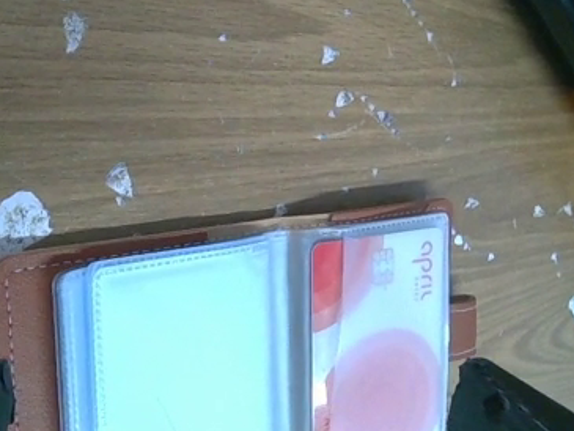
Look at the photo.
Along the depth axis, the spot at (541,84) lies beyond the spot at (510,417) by 0.198m.
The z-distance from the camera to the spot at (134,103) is 0.156m.
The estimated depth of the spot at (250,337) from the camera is 0.175m.
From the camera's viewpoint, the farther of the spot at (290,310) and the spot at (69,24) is the spot at (290,310).
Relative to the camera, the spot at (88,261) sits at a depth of 0.144m.
